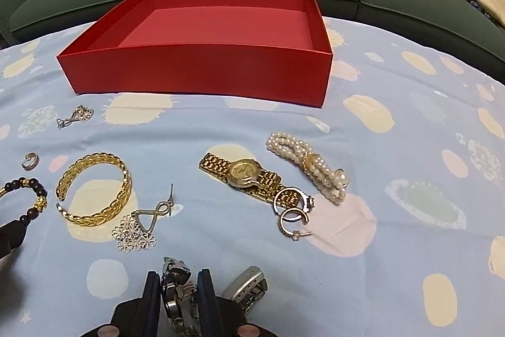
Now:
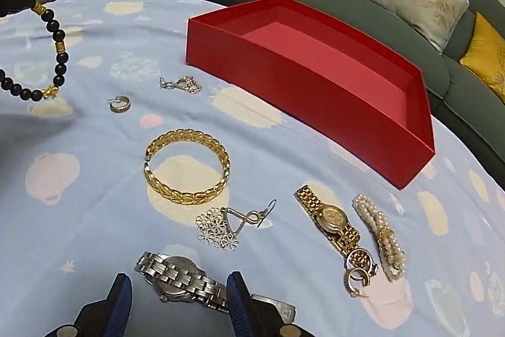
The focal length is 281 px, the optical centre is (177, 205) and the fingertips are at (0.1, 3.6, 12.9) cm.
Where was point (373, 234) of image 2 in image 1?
[299, 166]
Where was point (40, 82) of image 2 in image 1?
out of view
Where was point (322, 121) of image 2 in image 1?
[215, 83]
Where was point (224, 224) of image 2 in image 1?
[138, 226]
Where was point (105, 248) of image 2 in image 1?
[48, 291]
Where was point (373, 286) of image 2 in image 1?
[316, 220]
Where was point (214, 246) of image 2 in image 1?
[135, 250]
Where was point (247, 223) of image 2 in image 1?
[159, 216]
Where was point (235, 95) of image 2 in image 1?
[124, 102]
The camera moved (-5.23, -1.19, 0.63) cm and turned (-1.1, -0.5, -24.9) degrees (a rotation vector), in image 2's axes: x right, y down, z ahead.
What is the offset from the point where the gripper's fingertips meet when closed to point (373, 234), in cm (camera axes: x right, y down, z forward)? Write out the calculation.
In image 1: (299, 166)
Lens distortion: too large to triangulate
Depth by eye ≈ 16.0 cm
Right of the camera ≈ 13.7 cm
Down from the camera ≈ 2.0 cm
From the fingertips = (right, down, depth) − fingertips = (13.7, 2.0, 16.0) − (0.1, 3.6, 12.9) = (13.6, -1.6, 3.1) cm
Between the fingers? no
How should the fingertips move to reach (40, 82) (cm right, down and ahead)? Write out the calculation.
In image 1: out of view, so can't triangulate
Depth by eye ≈ 23.8 cm
Right of the camera ≈ -13.7 cm
Down from the camera ≈ -12.3 cm
From the fingertips = (right, down, depth) − fingertips = (-13.7, -12.3, 23.8) − (0.1, 3.6, 12.9) = (-13.8, -15.9, 10.9) cm
Between the fingers? no
